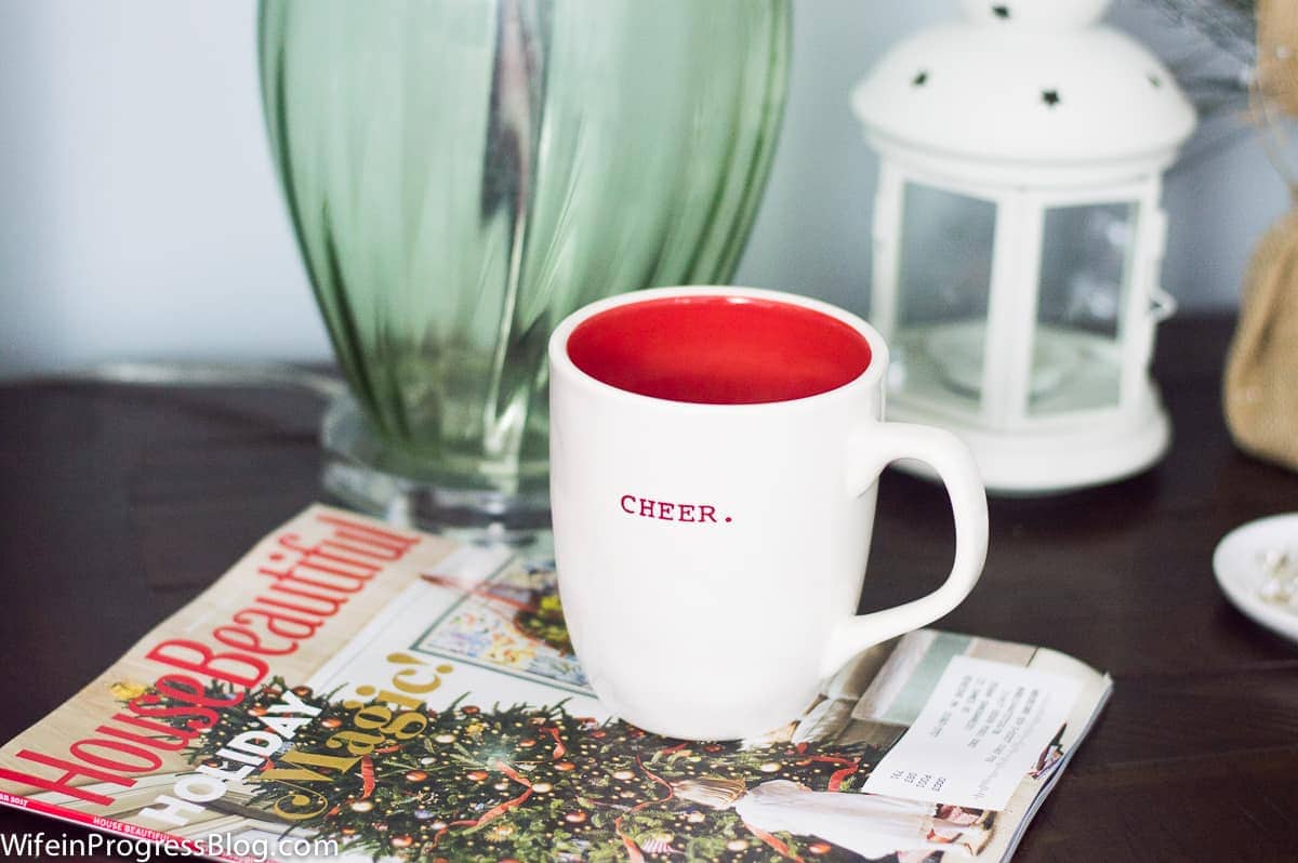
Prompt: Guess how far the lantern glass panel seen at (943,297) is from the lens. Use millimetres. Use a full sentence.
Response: The lantern glass panel seen at (943,297) lies at roughly 806 millimetres from the camera.

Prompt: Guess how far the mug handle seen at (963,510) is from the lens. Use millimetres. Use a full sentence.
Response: The mug handle seen at (963,510) lies at roughly 606 millimetres from the camera.

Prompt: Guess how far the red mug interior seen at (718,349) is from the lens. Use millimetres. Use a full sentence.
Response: The red mug interior seen at (718,349) lies at roughly 656 millimetres from the camera.

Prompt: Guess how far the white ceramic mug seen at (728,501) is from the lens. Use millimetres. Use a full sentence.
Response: The white ceramic mug seen at (728,501) lies at roughly 590 millimetres from the camera.

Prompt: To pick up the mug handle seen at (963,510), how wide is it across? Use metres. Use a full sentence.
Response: Measured across, the mug handle seen at (963,510) comes to 0.038 metres.

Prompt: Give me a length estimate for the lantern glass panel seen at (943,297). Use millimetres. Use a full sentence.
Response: From one end to the other, the lantern glass panel seen at (943,297) is roughly 75 millimetres.

